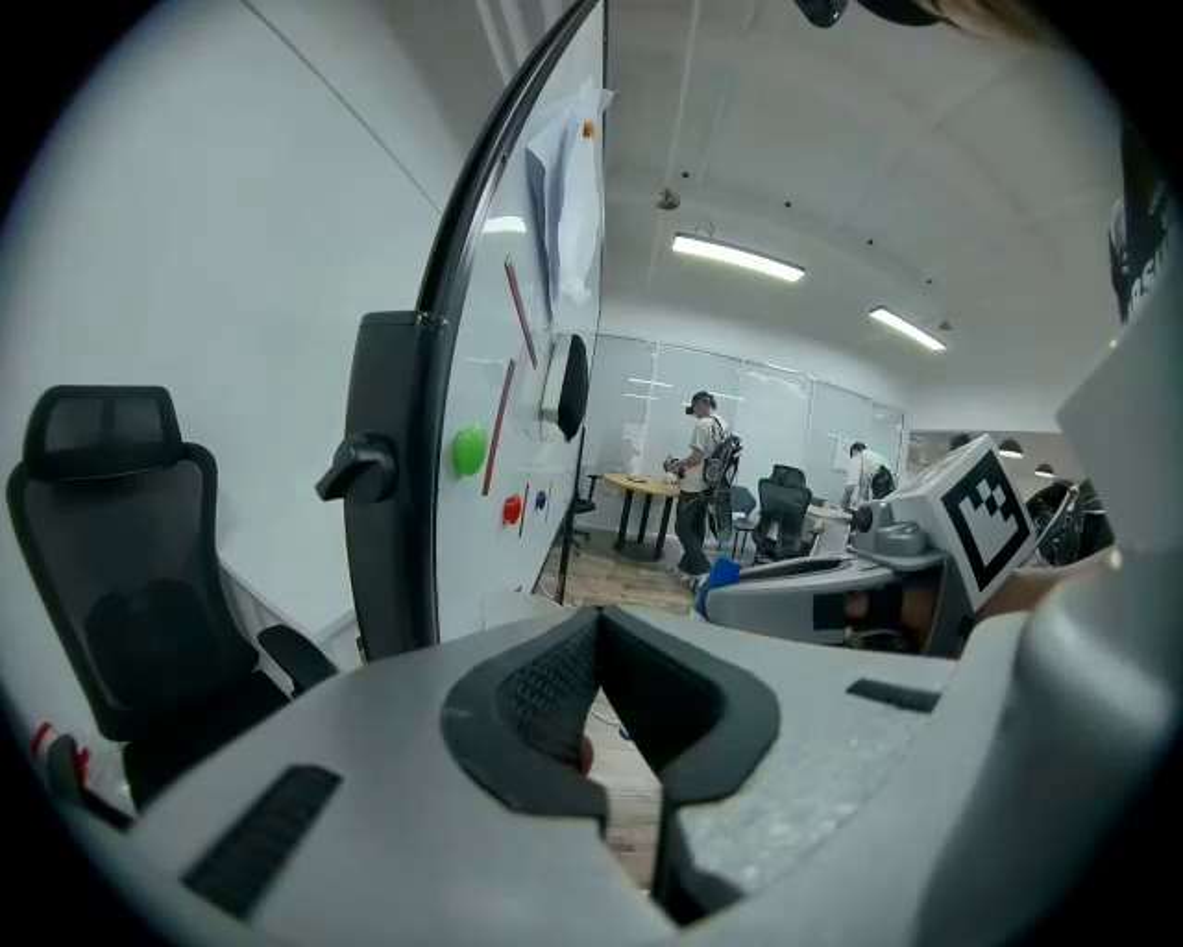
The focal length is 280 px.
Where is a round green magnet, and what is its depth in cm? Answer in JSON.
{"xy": [470, 448], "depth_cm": 14.1}
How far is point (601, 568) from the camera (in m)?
2.455
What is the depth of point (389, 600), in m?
0.093
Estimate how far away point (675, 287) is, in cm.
306.8
